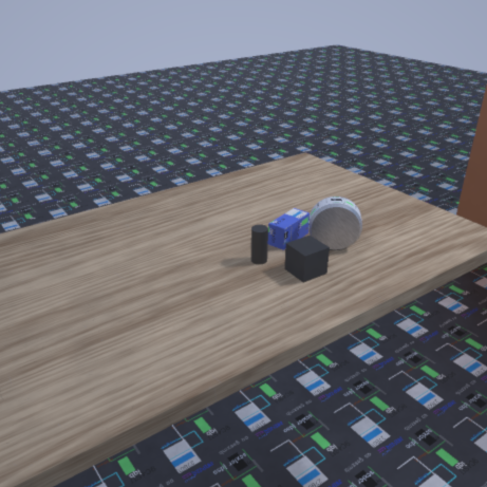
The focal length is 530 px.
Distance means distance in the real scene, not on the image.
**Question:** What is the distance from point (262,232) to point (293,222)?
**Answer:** 9 centimetres

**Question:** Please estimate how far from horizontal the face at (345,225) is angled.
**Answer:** 90°

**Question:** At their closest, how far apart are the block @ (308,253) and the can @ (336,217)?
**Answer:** 3 centimetres

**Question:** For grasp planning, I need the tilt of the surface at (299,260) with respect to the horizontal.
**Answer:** 89°

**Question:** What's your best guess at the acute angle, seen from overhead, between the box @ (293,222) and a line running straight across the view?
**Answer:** 52°

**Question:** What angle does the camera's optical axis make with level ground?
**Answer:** 29°

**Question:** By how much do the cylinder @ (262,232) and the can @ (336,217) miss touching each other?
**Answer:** 8 centimetres

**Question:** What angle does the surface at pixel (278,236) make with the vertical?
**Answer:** 0°

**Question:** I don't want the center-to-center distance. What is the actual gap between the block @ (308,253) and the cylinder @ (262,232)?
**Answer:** 3 centimetres

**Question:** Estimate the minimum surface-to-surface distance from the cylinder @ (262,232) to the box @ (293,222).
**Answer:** 4 centimetres

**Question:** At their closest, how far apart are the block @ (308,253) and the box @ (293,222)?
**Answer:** 5 centimetres

